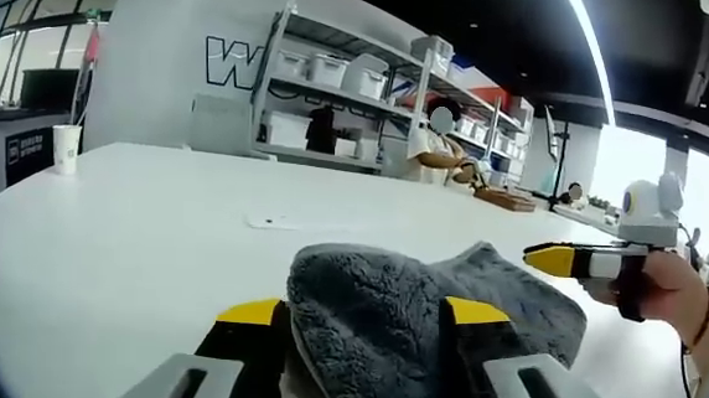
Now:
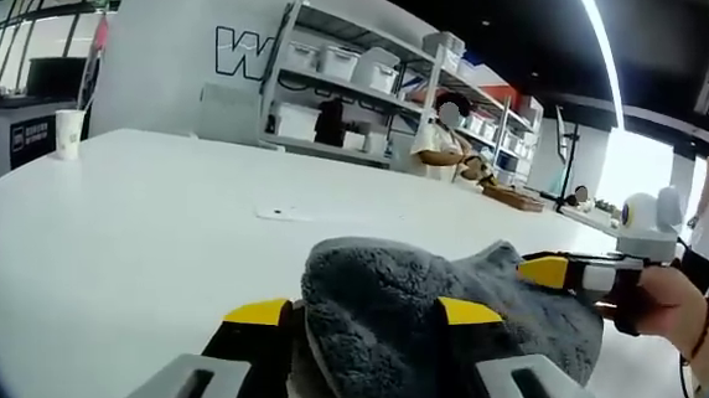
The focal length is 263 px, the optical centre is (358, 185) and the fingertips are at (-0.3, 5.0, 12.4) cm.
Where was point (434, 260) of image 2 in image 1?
[408, 263]
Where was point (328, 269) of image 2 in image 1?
[309, 272]
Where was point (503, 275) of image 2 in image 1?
[483, 275]
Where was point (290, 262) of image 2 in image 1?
[279, 265]
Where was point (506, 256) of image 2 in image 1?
[487, 257]
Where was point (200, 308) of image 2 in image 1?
[198, 308]
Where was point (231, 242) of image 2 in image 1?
[224, 248]
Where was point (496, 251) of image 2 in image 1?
[476, 252]
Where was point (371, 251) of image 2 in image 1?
[347, 255]
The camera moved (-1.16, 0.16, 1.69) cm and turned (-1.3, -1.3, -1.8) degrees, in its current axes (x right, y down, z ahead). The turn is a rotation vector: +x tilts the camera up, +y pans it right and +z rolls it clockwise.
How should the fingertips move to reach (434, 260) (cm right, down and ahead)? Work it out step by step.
Match in image 1: (408, 263)
Lens distortion: too large to triangulate
Depth ≈ 14.6 cm
Right of the camera ≈ 4.5 cm
Down from the camera ≈ 4.4 cm
Offset = (right, down, depth) - fingertips = (4.5, 4.4, 14.6) - (-0.3, 5.0, 12.4) = (4.8, -0.6, 2.2) cm
If I closed now, would that point be between the fingertips? no
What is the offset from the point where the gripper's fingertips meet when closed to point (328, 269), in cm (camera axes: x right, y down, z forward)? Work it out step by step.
Match in image 1: (309, 272)
Lens distortion: too large to triangulate
Depth ≈ 12.4 cm
Right of the camera ≈ -1.5 cm
Down from the camera ≈ 4.1 cm
Offset = (right, down, depth) - fingertips = (-1.5, 4.1, 12.4) - (-0.3, 5.0, 12.4) = (-1.2, -0.9, 0.0) cm
If I closed now, would that point be between the fingertips? yes
